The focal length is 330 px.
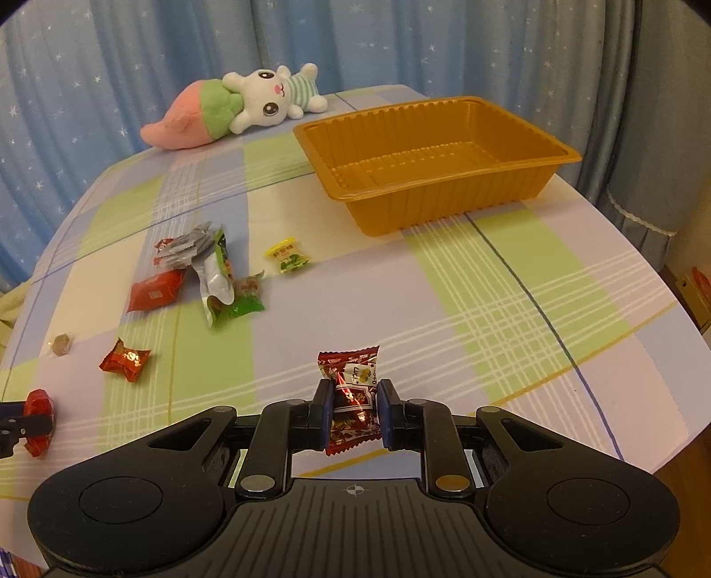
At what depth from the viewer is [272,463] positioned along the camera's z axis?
0.207ft

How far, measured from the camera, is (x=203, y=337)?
255 mm

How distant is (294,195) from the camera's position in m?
0.375

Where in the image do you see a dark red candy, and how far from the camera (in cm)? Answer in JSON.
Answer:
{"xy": [353, 391], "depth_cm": 13.6}

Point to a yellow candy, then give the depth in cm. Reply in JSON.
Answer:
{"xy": [288, 254], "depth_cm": 28.9}

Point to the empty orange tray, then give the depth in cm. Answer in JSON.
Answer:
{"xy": [449, 196], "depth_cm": 28.5}

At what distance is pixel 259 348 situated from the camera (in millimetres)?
243

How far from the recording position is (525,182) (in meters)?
0.292

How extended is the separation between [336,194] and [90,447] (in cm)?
29.4

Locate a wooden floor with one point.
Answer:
[693,463]

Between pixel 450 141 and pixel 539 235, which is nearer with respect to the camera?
pixel 539 235

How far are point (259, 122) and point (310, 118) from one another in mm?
98

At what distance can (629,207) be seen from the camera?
35.12 inches

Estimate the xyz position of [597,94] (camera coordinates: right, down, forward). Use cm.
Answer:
(89.0, -78.2, 78.0)

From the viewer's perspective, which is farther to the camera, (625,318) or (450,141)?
(450,141)

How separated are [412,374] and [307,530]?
177mm

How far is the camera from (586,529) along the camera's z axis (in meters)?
0.037

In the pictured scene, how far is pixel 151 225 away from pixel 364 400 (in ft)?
1.347

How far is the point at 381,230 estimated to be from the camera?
0.304 meters

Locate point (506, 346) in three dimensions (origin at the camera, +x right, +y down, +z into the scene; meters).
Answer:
(0.108, 0.028, 0.219)

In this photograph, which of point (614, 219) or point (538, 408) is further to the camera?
point (614, 219)
